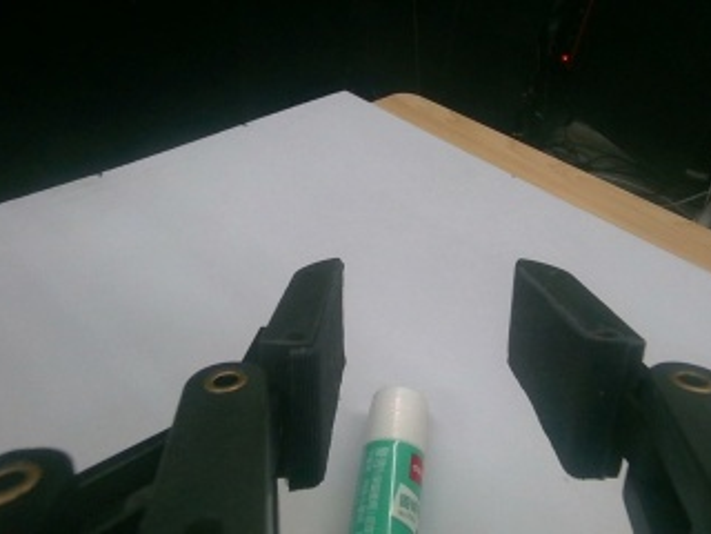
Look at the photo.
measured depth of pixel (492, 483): 0.205 metres
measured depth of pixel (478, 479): 0.206 metres
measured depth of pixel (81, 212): 0.315 metres
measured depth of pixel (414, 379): 0.242 metres
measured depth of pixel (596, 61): 1.722 metres
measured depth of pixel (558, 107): 1.896 metres
